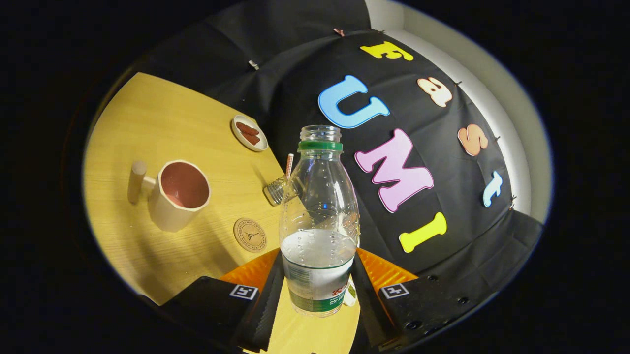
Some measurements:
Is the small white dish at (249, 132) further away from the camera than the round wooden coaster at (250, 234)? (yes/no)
yes
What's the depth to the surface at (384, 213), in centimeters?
67.1 cm
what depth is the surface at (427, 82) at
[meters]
0.578 m
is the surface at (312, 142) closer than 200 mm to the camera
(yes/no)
yes
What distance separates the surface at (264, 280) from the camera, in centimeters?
8.4 cm
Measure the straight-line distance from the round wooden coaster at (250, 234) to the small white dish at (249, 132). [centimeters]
57.4 cm
